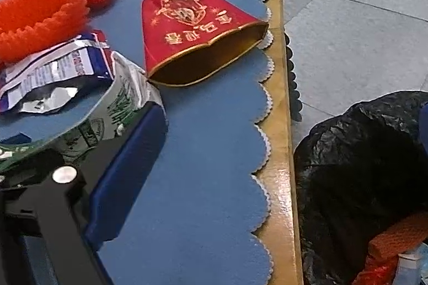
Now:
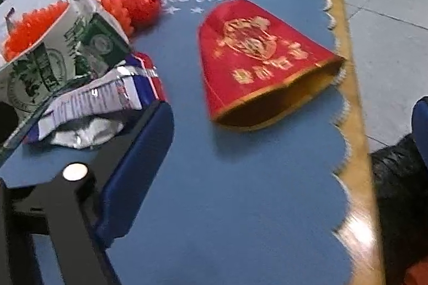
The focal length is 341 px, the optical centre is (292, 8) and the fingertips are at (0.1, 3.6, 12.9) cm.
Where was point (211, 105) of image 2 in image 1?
[147, 64]
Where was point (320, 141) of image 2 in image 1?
[244, 96]
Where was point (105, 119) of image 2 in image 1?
[65, 87]
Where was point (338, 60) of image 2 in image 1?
[261, 24]
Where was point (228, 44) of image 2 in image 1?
[163, 13]
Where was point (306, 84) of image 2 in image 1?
[233, 47]
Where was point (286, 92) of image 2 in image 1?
[213, 52]
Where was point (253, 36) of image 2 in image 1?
[186, 6]
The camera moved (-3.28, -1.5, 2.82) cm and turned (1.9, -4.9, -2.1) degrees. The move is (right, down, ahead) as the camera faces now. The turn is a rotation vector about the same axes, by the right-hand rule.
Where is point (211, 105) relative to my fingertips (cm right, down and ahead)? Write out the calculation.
Same point in image 1: (147, 64)
Lens distortion: significant, but it mostly cancels in the depth
With the camera's turn undone = (147, 64) rotated by (-1.9, 4.9, 2.1) degrees = (178, 69)
Parallax in y = 69 - 105 = -36 px
Pixels from centre = 69 - 8 = 61 px
Depth = (focal length * move down - pixels from centre * move ahead) / parallax = (341 * (-1.5) - 61 * 2.82) / (-36) = (-511.5 - 172.02) / (-36) = -683.52 / (-36) = 19.0 cm
Right of the camera ~ -4.8 cm
Down from the camera ~ 5.7 cm
From the fingertips = (right, down, depth) - fingertips = (-4.8, 5.7, 19.0) - (0.1, 3.6, 12.9) = (-4.9, 2.1, 6.1) cm
Is that point where the fingertips would close? no
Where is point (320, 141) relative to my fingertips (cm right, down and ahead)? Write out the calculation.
Same point in image 1: (244, 96)
Lens distortion: too large to triangulate
Estimated depth ~ 19.5 cm
Right of the camera ~ 1.7 cm
Down from the camera ~ 8.1 cm
From the fingertips = (right, down, depth) - fingertips = (1.7, 8.1, 19.5) - (0.1, 3.6, 12.9) = (1.6, 4.5, 6.6) cm
Is that point where the fingertips would close? no
